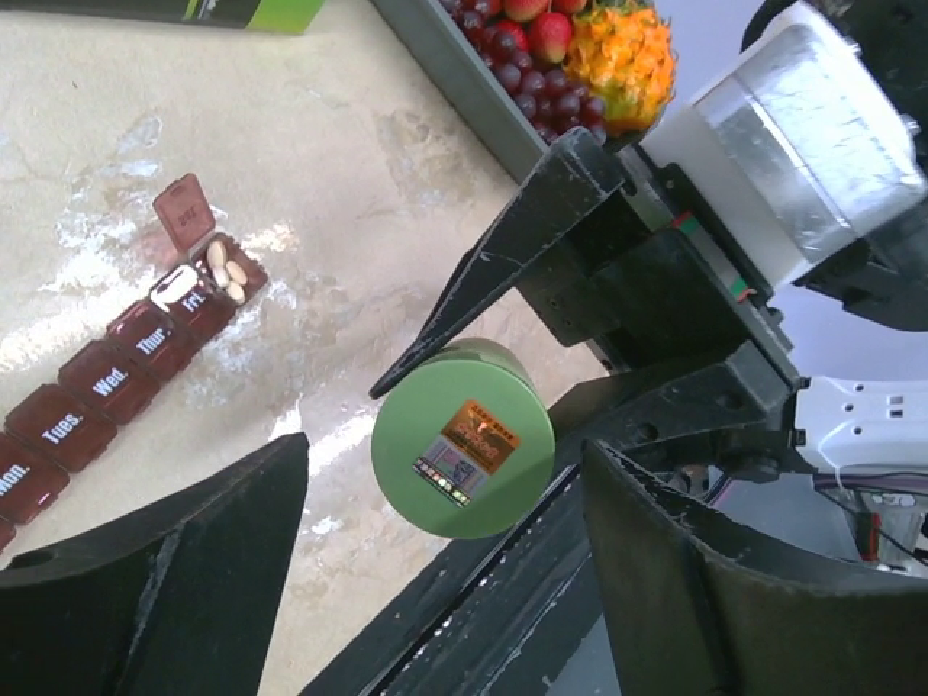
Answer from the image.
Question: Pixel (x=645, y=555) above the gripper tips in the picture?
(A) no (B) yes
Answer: (A) no

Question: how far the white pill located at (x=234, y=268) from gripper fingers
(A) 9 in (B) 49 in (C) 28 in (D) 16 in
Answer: (A) 9 in

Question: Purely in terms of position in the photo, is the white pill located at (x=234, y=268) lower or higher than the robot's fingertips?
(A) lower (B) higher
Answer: (B) higher

